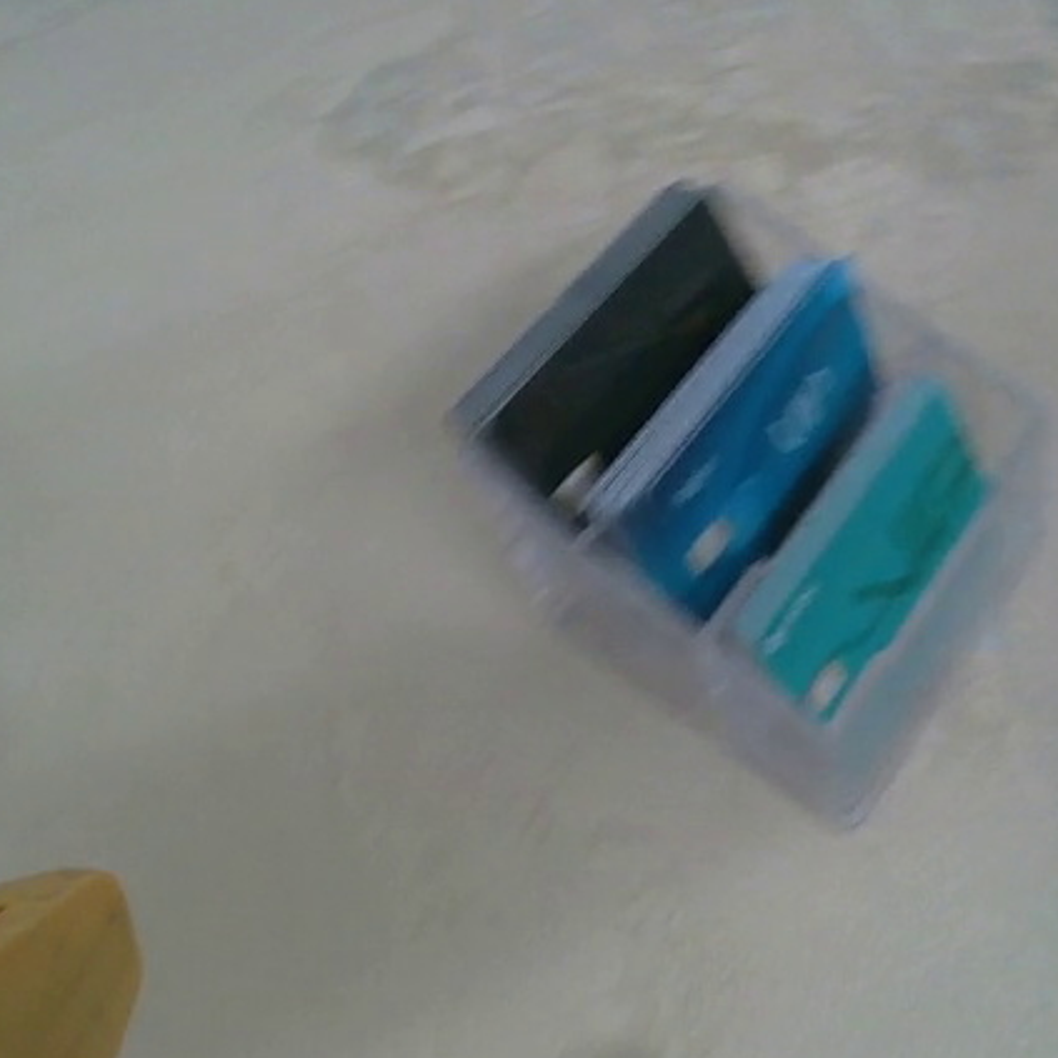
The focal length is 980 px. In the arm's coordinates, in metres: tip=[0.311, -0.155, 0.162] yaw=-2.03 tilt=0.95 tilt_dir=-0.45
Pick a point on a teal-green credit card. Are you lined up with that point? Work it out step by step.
Teal-green credit card: at (834, 599)
Where the gripper would land if it went straight down: (609, 997)
Error right in the picture ≈ 0.051 m
Error up in the picture ≈ 0.081 m
Picture right, in the arm's axes = (cos(yaw), sin(yaw)) = (cos(-2.03), sin(-2.03)) = (-0.443, -0.896)
Picture up, in the arm's axes = (-sin(yaw), cos(yaw)) = (0.896, -0.443)
Move = error right × picture right + error up × picture up = 0.051 × (-0.443, -0.896) + 0.081 × (0.896, -0.443) = (0.050, -0.082) m
Target = tip + move = (0.311, -0.155) + (0.050, -0.082) = (0.361, -0.237) m
Length of the move = √(0.050² + (-0.082)²) = 0.096 m
Lined up (within 0.02 m)? 0.096 ≥ 0.02, so no
